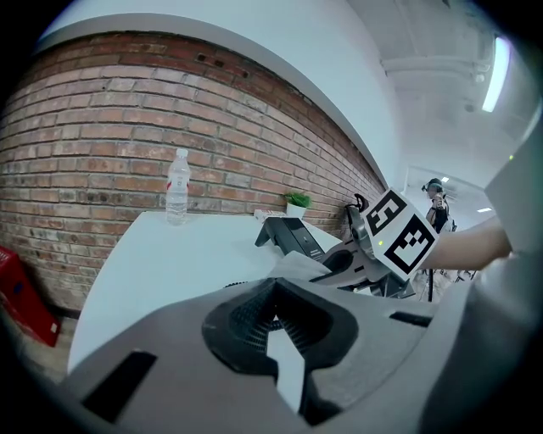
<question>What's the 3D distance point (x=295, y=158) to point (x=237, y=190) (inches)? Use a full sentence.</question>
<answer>In the real scene, point (x=295, y=158) and point (x=237, y=190) are separated by 14.5 inches, point to point.</answer>
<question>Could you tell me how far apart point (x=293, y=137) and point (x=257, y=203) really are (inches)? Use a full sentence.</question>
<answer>The actual distance between point (x=293, y=137) and point (x=257, y=203) is close to 15.9 inches.</answer>
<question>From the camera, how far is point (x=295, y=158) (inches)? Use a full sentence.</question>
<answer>The camera is separated from point (x=295, y=158) by 26.2 inches.</answer>
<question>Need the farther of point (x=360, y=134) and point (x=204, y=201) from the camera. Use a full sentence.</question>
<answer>Of point (x=360, y=134) and point (x=204, y=201), the one farther from the camera is point (x=360, y=134).</answer>
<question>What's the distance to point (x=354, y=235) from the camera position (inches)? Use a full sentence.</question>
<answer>The range from the camera to point (x=354, y=235) is 6.7 inches.</answer>
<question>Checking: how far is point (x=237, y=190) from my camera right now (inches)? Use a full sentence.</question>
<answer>Point (x=237, y=190) sits 21.7 inches from the camera.</answer>
